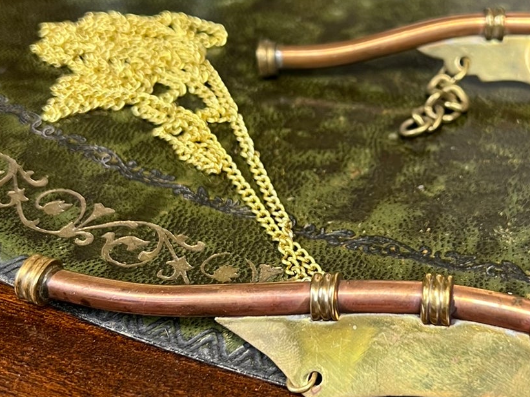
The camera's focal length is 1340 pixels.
The extra depth of the brass chain at (439, 102) over the brass hardware on table at (468, 356) is 0.07 metres.
The estimated depth of the copper whistle tube at (298, 302) from the camera is 0.24 metres.
The distance between the lens and pixel (510, 80) is 0.32 metres.
The distance from the camera to pixel (131, 44) is 0.32 metres.
Straight-line distance, the brass chain at (439, 102) to the brass hardware on table at (468, 356): 0.08 metres.
Along the camera's viewing axis, pixel (516, 103) is 0.31 metres out.
